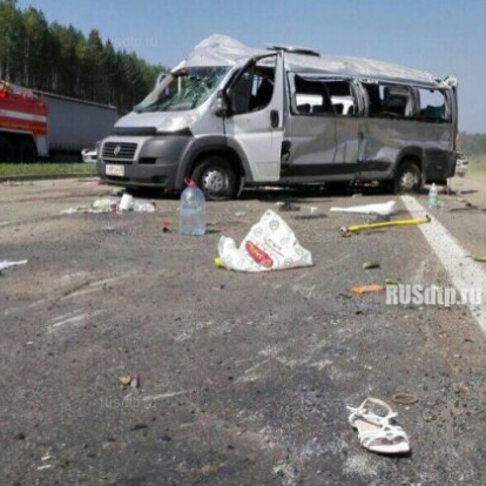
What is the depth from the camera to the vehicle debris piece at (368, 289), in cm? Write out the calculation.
Edges: (350, 291), (384, 287)
Physical size across the view ~ 23.5 cm
Size in pixels = sqrt((384 - 350)**2 + (291 - 287)**2) = 34 px
Focal length ~ 690 px
Depth = focal length * physical size / size in pixels = 690 * 23.5 / 34 = 476.9 cm
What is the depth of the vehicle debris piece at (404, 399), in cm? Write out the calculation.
Edges: (391, 397), (418, 400)
Physical size across the view ~ 11.1 cm
Size in pixels = sqrt((418 - 391)**2 + (400 - 397)**2) = 27 px
Depth = focal length * physical size / size in pixels = 690 * 11.1 / 27 = 283.7 cm
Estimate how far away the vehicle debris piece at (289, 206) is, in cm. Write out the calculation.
Edges: (276, 206), (300, 206)
Physical size across the view ~ 36.9 cm
Size in pixels = 300 - 276 = 24 px
Depth = focal length * physical size / size in pixels = 690 * 36.9 / 24 = 1060.9 cm
